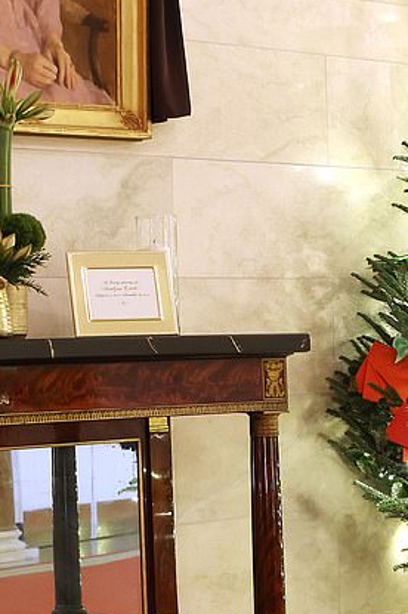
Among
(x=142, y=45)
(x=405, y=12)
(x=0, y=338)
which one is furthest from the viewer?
(x=405, y=12)

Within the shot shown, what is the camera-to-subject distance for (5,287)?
3718 mm

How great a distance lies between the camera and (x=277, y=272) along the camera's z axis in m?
4.94

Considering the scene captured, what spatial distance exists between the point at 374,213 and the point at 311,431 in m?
0.80

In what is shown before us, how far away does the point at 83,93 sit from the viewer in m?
4.45

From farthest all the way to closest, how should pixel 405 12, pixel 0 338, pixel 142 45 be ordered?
1. pixel 405 12
2. pixel 142 45
3. pixel 0 338

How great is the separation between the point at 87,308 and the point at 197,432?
0.95m

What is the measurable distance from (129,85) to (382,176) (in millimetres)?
1135

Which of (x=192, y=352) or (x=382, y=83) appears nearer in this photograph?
(x=192, y=352)

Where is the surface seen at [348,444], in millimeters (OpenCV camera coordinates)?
(466, 444, 4983)

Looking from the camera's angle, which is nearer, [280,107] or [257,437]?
[257,437]

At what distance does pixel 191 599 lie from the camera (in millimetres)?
4665

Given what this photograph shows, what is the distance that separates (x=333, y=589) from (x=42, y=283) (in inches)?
57.7

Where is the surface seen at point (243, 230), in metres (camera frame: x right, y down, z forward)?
(0.13, -0.25, 4.87)

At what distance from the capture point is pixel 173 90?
181 inches

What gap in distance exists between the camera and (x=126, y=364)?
378cm

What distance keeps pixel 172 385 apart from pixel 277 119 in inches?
56.2

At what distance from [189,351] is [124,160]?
0.98m

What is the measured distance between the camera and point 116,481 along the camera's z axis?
4148mm

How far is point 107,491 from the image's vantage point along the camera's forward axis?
4.11 metres

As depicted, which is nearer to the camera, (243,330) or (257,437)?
(257,437)

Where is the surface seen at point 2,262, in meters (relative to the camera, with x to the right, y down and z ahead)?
(-0.50, -0.11, 3.73)

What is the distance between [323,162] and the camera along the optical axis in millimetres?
5094
